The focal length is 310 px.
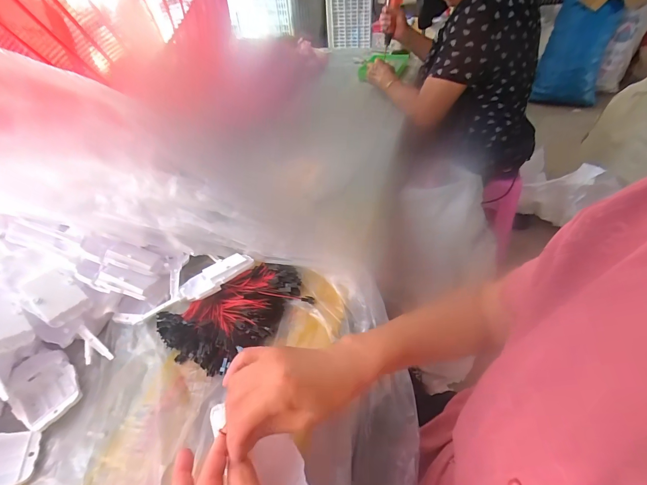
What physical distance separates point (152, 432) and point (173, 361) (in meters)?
0.076

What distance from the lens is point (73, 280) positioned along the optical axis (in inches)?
15.35

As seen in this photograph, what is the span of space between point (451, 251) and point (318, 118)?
708 mm

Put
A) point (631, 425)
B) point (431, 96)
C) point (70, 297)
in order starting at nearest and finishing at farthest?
point (631, 425)
point (70, 297)
point (431, 96)

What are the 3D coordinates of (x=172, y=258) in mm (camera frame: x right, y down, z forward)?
(-240, 26, 488)

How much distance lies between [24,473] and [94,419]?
6.4 cm

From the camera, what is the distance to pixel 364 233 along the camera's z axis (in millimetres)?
835

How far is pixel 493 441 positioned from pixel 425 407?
1.020 ft

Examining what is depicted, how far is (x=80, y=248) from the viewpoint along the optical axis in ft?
1.310

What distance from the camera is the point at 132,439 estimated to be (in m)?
0.325

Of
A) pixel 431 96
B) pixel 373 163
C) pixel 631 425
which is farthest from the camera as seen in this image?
pixel 373 163

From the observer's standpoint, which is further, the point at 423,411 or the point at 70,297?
the point at 423,411

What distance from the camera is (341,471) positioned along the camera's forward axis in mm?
350

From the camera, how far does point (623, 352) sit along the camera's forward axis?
15.2 centimetres

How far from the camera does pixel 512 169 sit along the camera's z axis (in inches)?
40.15

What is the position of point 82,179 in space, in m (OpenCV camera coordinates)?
(-0.313, -0.081, 0.398)

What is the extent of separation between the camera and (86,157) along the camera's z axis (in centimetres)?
42.0

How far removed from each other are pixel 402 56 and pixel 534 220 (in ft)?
3.560

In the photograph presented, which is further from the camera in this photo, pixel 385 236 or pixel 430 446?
pixel 385 236

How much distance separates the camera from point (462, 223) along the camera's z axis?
80.4 cm

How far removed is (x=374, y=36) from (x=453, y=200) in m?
1.251

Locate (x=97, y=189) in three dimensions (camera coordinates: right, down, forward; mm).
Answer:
(-293, -68, 398)

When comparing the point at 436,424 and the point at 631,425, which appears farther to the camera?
the point at 436,424
